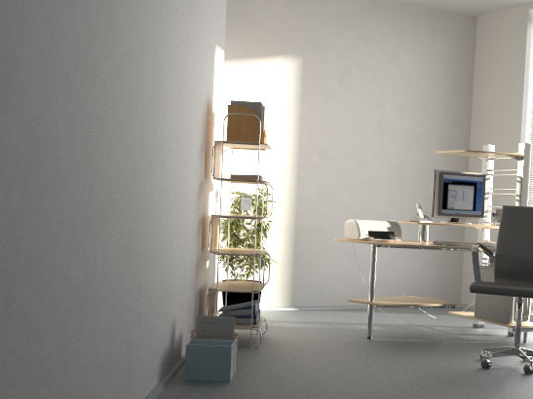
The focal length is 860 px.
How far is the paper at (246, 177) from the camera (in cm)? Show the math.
Opposite edges: (229, 178), (262, 178)
Real span ≈ 23.8 cm
Apparent span = 262 - 229 = 33 px
Depth = focal length · real span / apparent span = 860 · 23.8 / 33 = 620.2 cm
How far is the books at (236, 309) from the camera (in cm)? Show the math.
Opposite edges: (219, 313), (259, 307)
Real span ≈ 28.3 cm
Apparent span = √((259 - 219)² + (313 - 307)²) = 40 px
Depth = focal length · real span / apparent span = 860 · 28.3 / 40 = 608.5 cm
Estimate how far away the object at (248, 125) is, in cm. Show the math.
Opposite edges: (246, 102), (246, 143)
Real span ≈ 28.3 cm
Apparent span = 143 - 102 = 41 px
Depth = focal length · real span / apparent span = 860 · 28.3 / 41 = 593.6 cm
